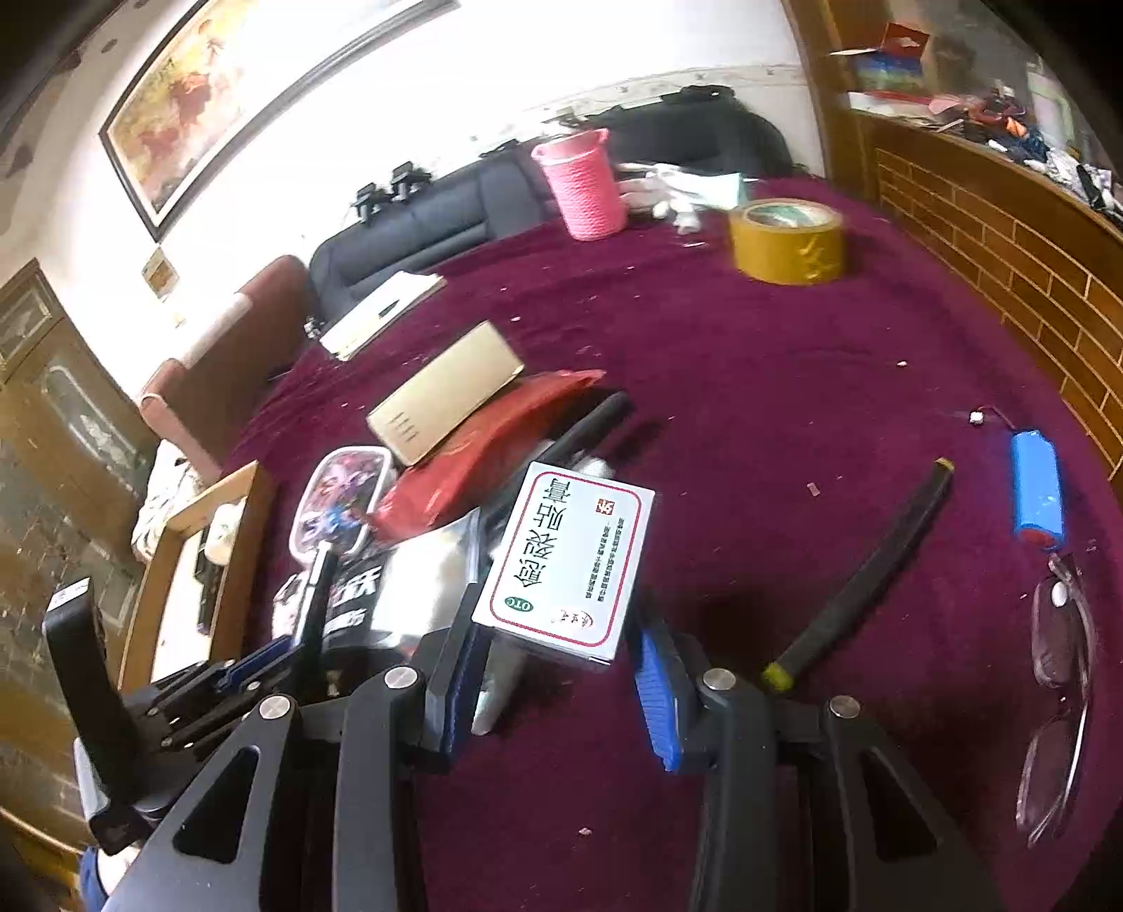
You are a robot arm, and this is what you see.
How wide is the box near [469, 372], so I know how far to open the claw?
approximately 4.2 centimeters

